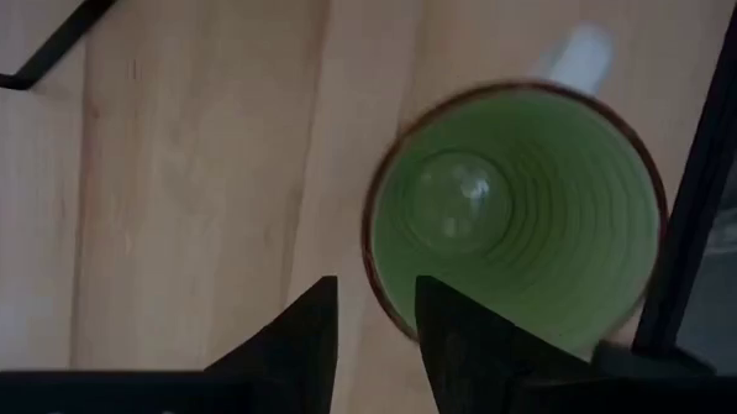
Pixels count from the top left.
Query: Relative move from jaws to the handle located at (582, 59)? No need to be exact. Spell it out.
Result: right by eleven centimetres, then up by seven centimetres, then forward by thirteen centimetres
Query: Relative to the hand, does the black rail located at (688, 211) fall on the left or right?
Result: right
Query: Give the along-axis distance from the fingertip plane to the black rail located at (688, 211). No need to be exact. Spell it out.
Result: eleven centimetres
